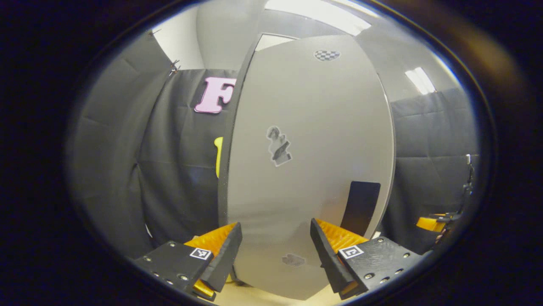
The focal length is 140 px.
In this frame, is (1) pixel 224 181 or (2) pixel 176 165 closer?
(1) pixel 224 181

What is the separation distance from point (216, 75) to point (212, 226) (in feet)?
4.073

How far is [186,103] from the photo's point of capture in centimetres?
73.3

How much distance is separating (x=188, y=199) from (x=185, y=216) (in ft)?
0.495

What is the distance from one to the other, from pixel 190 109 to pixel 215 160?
0.434 meters

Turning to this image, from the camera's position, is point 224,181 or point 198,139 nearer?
point 224,181

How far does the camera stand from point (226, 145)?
24.8 centimetres

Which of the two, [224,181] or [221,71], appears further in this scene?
[221,71]

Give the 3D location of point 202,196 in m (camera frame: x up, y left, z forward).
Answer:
(-0.289, 0.413, 0.707)

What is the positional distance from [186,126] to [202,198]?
51.2 centimetres

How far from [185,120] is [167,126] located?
0.135m

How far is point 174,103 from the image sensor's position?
69.7 cm

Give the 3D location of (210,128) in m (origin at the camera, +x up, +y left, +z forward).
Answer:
(0.181, 0.379, 0.765)

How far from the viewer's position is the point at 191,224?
670 millimetres

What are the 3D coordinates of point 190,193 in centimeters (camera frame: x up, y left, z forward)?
(-26.8, 49.5, 68.8)

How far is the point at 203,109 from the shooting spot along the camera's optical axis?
76.6cm

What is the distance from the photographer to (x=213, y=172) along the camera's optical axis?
2.416 ft

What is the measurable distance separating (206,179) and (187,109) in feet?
1.762

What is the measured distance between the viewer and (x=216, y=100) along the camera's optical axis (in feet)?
2.615

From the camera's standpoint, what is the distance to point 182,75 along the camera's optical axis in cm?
73.2

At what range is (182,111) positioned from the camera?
0.719 meters
